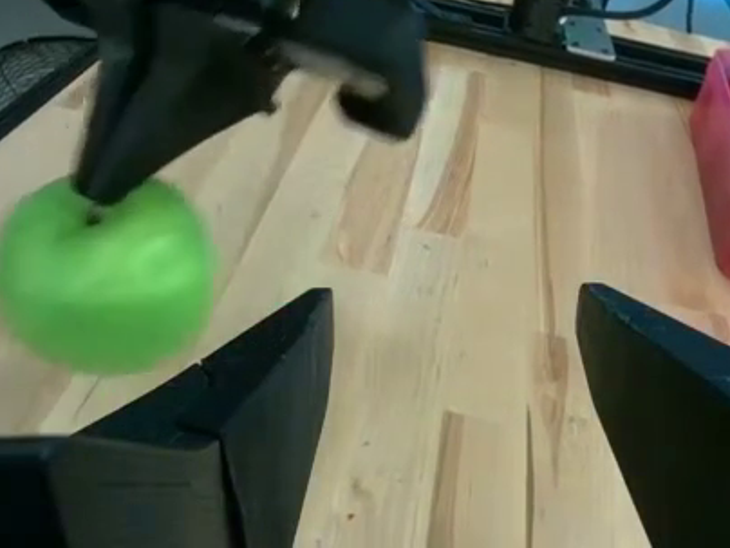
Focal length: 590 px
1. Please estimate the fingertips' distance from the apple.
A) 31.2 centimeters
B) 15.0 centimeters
B
